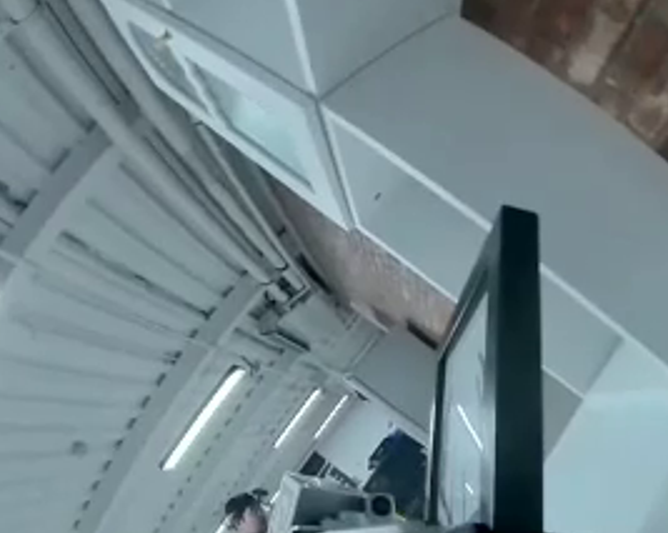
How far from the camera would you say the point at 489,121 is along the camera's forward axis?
0.38m

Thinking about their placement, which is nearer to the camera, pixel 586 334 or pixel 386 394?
pixel 586 334

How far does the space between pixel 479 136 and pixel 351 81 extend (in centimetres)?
15.5

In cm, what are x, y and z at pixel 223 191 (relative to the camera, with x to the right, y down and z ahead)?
(-60.5, -40.7, 223.7)

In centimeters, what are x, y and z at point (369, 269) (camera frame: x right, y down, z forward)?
(20.3, 1.3, 233.1)

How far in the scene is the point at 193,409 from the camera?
12.202 feet

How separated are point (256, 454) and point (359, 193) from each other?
448.0 cm

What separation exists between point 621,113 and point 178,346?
360.9cm

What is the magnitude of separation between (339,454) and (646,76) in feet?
13.94

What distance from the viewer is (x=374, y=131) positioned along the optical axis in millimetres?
394

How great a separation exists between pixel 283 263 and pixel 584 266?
2.95m

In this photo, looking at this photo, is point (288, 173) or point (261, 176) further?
point (261, 176)

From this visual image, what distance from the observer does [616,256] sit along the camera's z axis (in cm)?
29.4

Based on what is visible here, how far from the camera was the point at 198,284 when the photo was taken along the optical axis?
3.22m

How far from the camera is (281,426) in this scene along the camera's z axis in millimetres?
4418

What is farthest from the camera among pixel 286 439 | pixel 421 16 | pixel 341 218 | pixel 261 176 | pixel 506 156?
pixel 286 439

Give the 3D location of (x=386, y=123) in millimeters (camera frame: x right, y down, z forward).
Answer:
(47, -147, 395)

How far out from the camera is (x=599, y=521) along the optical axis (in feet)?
0.82

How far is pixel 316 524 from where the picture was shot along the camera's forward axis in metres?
0.26

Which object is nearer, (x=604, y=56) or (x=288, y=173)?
(x=604, y=56)

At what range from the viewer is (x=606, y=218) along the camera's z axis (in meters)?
0.31

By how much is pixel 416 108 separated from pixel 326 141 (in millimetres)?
127

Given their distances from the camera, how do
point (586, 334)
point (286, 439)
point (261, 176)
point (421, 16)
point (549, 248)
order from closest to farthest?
point (549, 248)
point (421, 16)
point (586, 334)
point (261, 176)
point (286, 439)
